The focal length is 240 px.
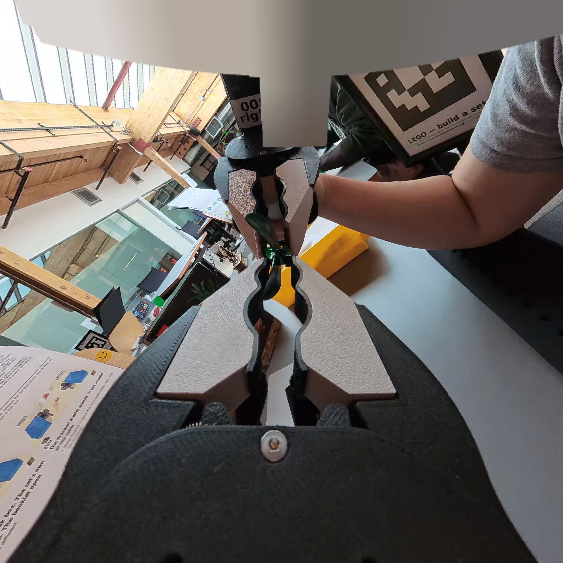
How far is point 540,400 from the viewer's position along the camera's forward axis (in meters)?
0.226

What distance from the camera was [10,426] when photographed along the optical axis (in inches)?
13.14

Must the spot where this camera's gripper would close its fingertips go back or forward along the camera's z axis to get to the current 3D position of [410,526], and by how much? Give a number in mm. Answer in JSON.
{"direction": "back", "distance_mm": 113}

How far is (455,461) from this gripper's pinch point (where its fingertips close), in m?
0.121

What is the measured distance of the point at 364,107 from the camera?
0.558m

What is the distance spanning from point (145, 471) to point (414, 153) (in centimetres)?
74.9

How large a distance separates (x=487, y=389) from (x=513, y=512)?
3.96 inches

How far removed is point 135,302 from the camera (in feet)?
6.930

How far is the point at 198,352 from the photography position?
76 mm

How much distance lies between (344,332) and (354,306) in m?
0.016

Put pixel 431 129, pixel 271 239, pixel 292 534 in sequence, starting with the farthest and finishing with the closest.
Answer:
pixel 431 129, pixel 271 239, pixel 292 534

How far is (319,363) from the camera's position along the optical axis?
0.236 ft

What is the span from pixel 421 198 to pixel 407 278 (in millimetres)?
164

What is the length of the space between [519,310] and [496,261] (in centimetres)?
7.7

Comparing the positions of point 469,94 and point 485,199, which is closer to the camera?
point 485,199

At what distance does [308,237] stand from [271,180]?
0.436m

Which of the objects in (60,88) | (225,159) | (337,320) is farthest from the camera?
(60,88)

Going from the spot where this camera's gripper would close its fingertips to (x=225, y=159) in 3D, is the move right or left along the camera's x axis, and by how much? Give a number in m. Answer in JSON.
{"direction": "left", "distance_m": 0.052}

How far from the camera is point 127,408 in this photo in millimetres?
61

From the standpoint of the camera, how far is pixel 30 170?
10.808 feet

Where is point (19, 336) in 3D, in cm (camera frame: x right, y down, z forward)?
(-353.7, 74.7, 319.3)

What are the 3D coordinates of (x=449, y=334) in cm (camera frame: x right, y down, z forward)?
(22.7, 7.2, 32.0)

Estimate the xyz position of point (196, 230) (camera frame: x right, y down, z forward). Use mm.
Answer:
(-1704, -1027, 4740)

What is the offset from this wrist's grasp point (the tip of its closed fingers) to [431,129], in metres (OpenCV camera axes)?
(0.333, -0.323, 0.370)

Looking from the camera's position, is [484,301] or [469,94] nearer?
[484,301]

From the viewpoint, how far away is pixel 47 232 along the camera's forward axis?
420.9 centimetres

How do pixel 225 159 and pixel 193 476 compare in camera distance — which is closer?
pixel 193 476
